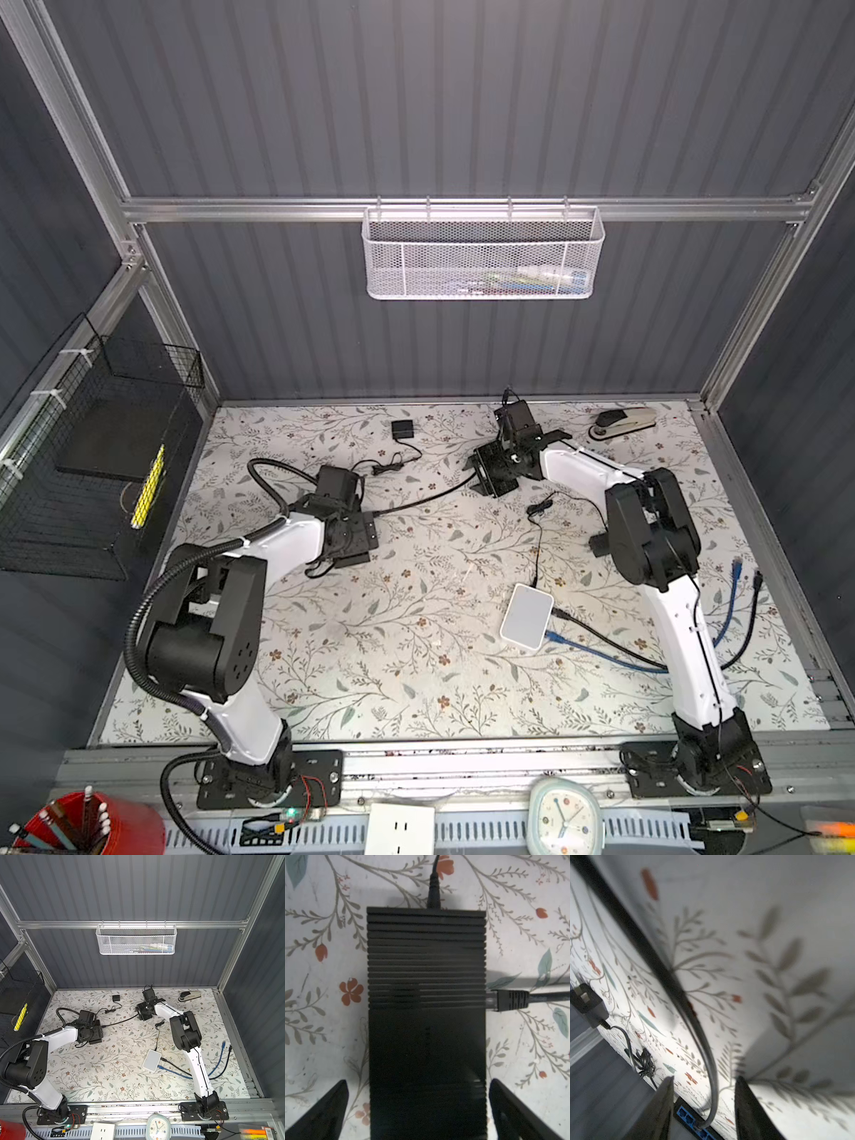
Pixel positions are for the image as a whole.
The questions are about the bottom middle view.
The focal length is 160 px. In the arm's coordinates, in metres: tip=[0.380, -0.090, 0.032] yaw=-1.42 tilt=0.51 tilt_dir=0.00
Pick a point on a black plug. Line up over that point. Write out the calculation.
Black plug: at (508, 1000)
Spot straight below the gripper: (416, 1090)
Offset right in the image ≈ 0.059 m
Offset up in the image ≈ 0.049 m
Image right, in the arm's axes = (cos(yaw), sin(yaw)) = (cos(-1.42), sin(-1.42)) = (0.150, -0.989)
Image up, in the arm's axes = (-sin(yaw), cos(yaw)) = (0.989, 0.150)
Move = offset right × image right + offset up × image up = 0.059 × (0.150, -0.989) + 0.049 × (0.989, 0.150) = (0.057, -0.051) m
Goal = tip + move = (0.380, -0.090) + (0.057, -0.051) = (0.437, -0.141) m
Length of the move = √(0.057² + (-0.051)²) = 0.076 m
Already lined up (within 0.02 m)? 0.076 ≥ 0.02, so no
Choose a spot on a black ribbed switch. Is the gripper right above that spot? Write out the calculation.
Black ribbed switch: at (427, 1003)
Spot straight below the gripper: (416, 1090)
Offset right in the image ≈ 0.006 m
Offset up in the image ≈ 0.048 m
Image right, in the arm's axes = (cos(yaw), sin(yaw)) = (cos(-1.42), sin(-1.42)) = (0.150, -0.989)
Image up, in the arm's axes = (-sin(yaw), cos(yaw)) = (0.989, 0.150)
Move = offset right × image right + offset up × image up = 0.006 × (0.150, -0.989) + 0.048 × (0.989, 0.150) = (0.048, 0.001) m
Goal = tip + move = (0.380, -0.090) + (0.048, 0.001) = (0.428, -0.089) m
Length of the move = √(0.048² + 0.001²) = 0.048 m
Lined up (within 0.02 m)? 0.048 ≥ 0.02, so no
